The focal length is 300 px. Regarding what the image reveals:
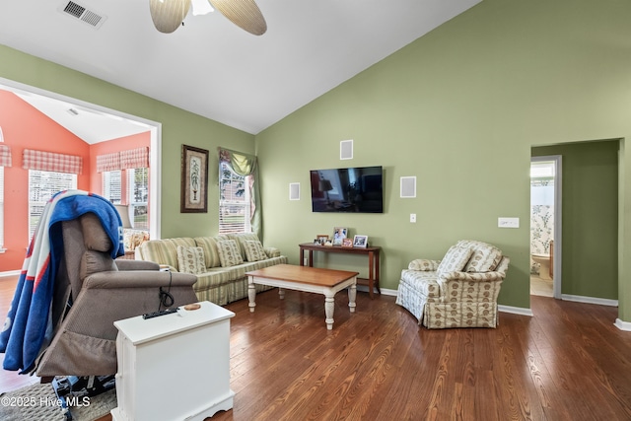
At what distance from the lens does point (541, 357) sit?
8.36 ft

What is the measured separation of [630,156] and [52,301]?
208 inches

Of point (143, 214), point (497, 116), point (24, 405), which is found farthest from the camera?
point (143, 214)

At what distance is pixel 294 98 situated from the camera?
4859 mm

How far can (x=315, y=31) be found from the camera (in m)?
3.57

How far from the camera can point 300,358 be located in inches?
99.3

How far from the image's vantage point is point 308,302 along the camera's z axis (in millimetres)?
4070

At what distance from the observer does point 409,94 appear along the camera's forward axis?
4.33m

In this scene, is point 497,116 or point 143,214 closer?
point 497,116

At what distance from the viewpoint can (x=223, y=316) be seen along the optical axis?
184cm

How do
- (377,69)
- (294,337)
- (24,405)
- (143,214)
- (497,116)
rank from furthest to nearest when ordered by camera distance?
(143,214) → (377,69) → (497,116) → (294,337) → (24,405)

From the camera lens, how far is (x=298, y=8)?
3182mm

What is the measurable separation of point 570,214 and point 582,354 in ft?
7.40

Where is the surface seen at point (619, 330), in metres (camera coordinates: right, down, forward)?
(3.14, 1.24, 3.13)

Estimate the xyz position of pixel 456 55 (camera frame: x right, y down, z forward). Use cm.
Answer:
(188, -206, 402)

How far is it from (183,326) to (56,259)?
0.96m

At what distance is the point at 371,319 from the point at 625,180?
3.10 metres

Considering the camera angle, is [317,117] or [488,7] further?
[317,117]

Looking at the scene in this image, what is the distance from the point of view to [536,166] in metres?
5.20

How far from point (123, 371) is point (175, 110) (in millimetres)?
3628

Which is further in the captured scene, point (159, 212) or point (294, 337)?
point (159, 212)

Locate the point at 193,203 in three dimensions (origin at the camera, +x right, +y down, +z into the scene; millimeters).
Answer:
(-1832, -104, 4555)

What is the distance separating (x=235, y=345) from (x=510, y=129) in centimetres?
396
